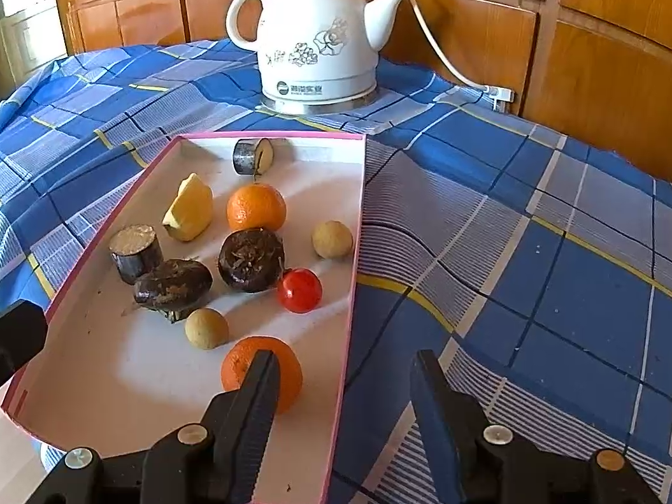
I need the width of the red tomato at (300, 288).
A) 1.5 centimeters
B) 2.6 centimeters
-> B
What is the distance between the camera and the yellow fruit wedge at (191, 211)?
A) 47.8 centimeters
B) 26.8 centimeters
-> B
which is nearer, the orange at (255, 205) or the red tomato at (300, 288)
A) the orange
B) the red tomato
-> B
Tell me the distance between the yellow fruit wedge at (191, 211) and the shallow pink-rimmed white box at (116, 378).
A) 12.9 centimeters
B) 6.7 centimeters
-> A
Please tell me whether the blue checked cloth at (601, 306) or the shallow pink-rimmed white box at (116, 378) is farther from the camera.
A) the shallow pink-rimmed white box
B) the blue checked cloth
-> B
